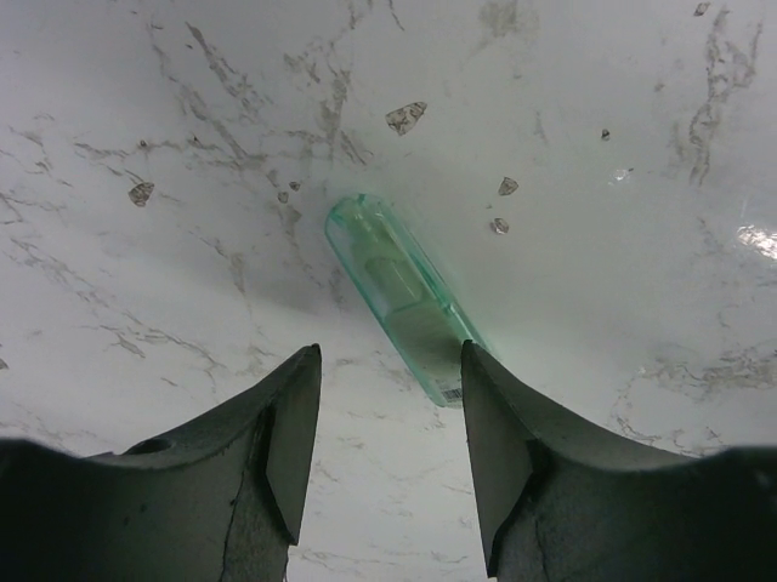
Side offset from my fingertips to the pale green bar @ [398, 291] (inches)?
0.1 inches right
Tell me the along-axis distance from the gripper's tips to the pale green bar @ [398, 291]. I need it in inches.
0.4 inches
